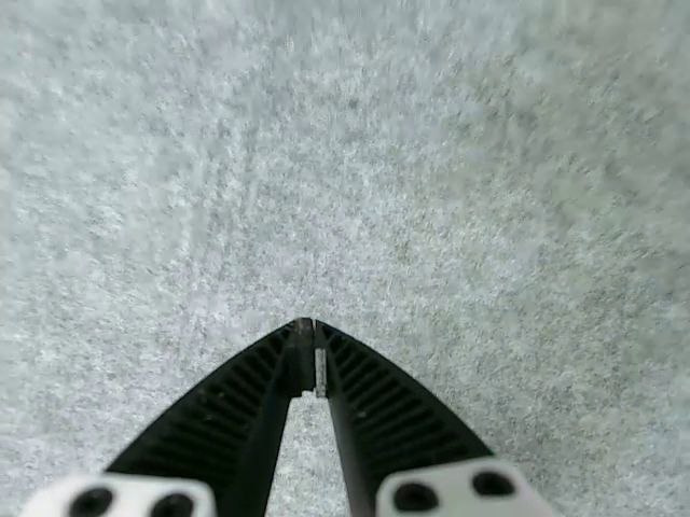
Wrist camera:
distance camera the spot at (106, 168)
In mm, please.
I'd say 218 mm.

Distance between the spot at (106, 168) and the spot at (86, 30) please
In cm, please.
They're about 5.6 cm apart.

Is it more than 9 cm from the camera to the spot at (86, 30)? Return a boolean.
true

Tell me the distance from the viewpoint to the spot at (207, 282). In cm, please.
I'd estimate 23.5 cm.

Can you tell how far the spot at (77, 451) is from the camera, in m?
Depth: 0.266 m.

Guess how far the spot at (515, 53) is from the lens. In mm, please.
About 206 mm from the camera.

